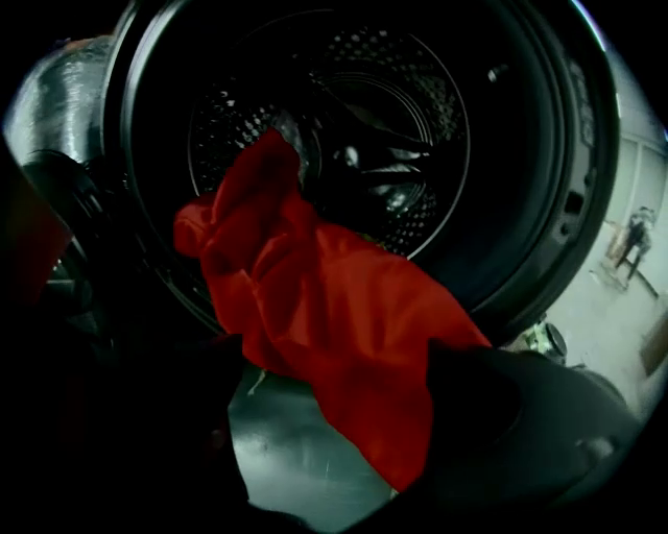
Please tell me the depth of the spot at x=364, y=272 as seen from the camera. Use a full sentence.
The z-distance from the camera to the spot at x=364, y=272 is 0.132 metres.
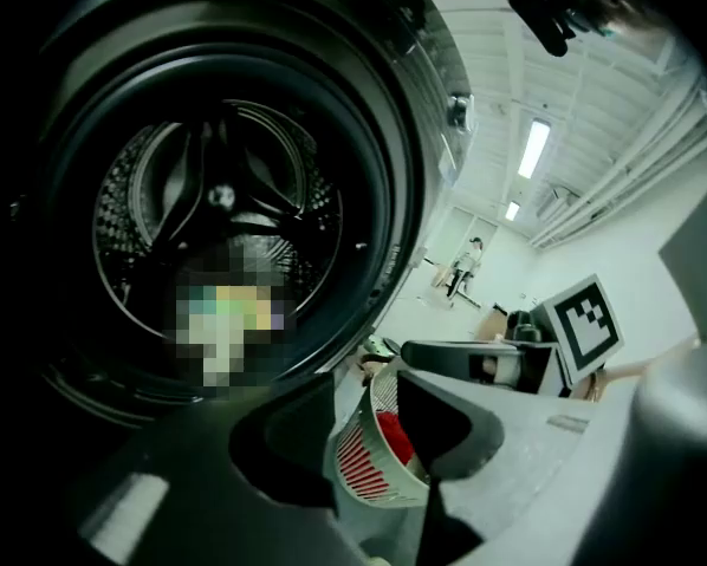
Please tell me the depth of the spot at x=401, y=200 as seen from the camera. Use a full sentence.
The z-distance from the camera to the spot at x=401, y=200 is 0.204 metres.
